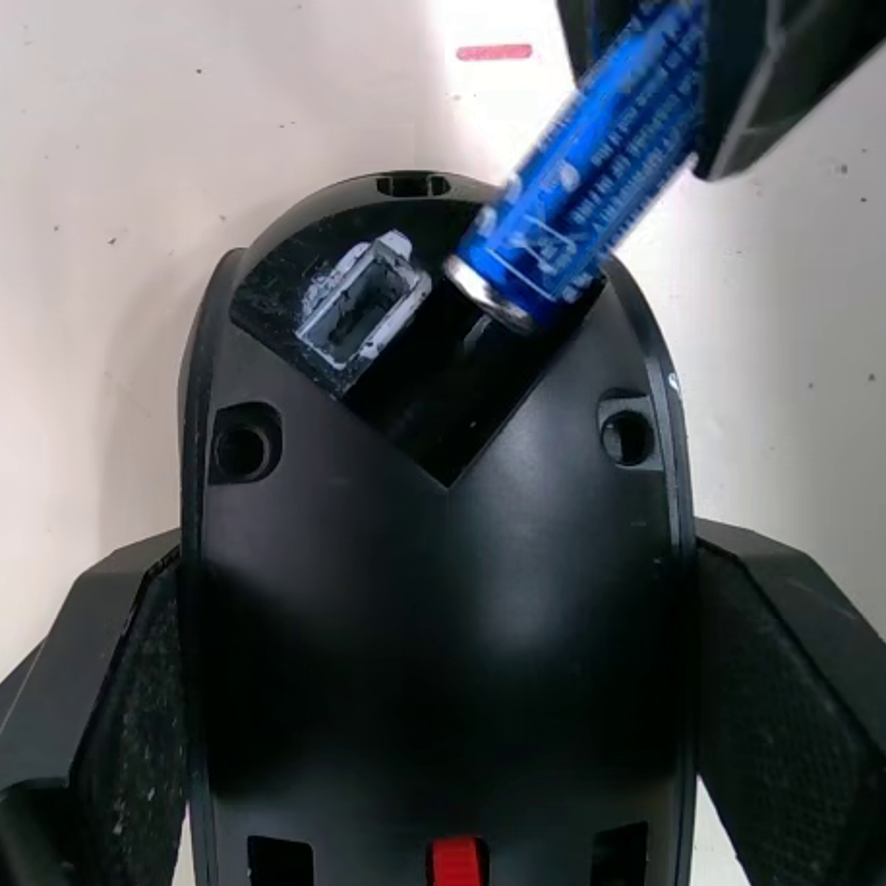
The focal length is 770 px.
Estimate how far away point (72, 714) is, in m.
0.060
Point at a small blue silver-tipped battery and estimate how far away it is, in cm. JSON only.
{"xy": [531, 252], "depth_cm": 8.2}
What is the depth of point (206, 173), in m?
0.112
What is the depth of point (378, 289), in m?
0.081
